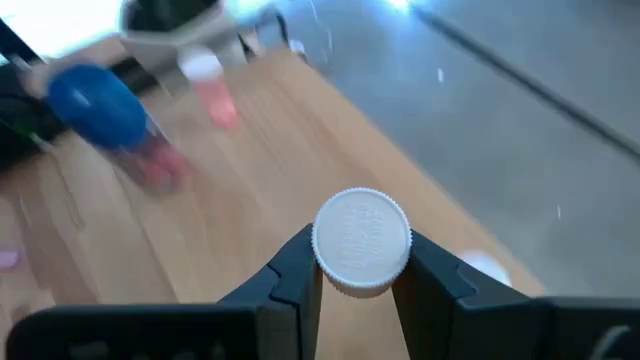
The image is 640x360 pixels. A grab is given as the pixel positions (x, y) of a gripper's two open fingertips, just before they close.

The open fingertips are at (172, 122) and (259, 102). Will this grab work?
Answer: No

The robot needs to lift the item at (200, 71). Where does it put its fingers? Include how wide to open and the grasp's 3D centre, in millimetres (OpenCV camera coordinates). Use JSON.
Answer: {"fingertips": [[183, 104], [241, 80]], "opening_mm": 49, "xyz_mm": [-91, -72, 260]}

